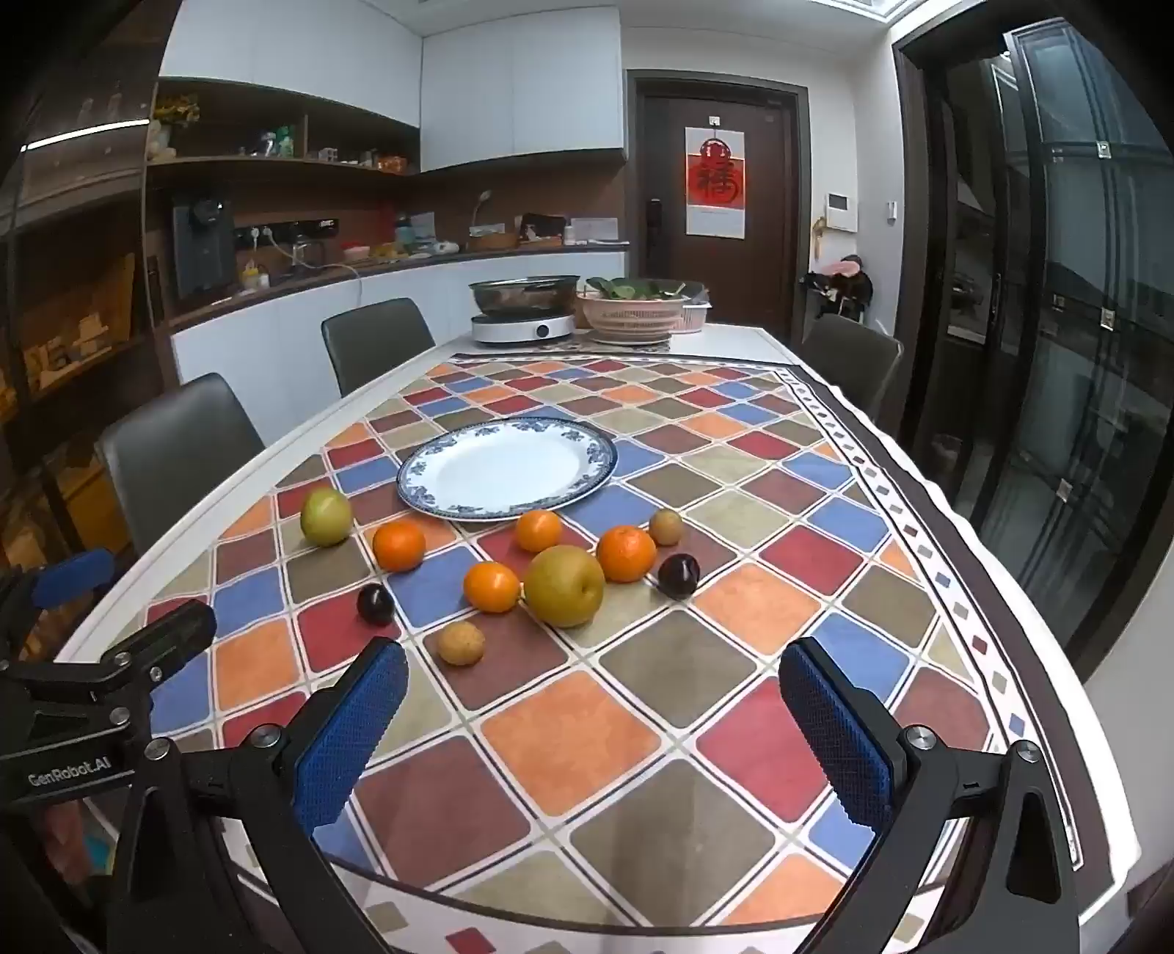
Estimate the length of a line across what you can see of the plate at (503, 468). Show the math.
Real span ≈ 21.4 cm
Edge pixels: (398, 488), (615, 448)
Span in pixels = √((615 - 398)² + (488 - 448)²) = 221 px
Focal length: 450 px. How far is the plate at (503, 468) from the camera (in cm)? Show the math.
Distance from the camera = focal length · real span / span in pixels = 450 · 21.4 / 221 = 43.6 cm
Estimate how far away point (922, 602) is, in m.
0.265
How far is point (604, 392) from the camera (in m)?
0.645
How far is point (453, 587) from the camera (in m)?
0.298
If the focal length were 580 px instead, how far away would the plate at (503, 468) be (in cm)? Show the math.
Distance from the camera = focal length · real span / span in pixels = 580 · 21.4 / 221 = 56.2 cm
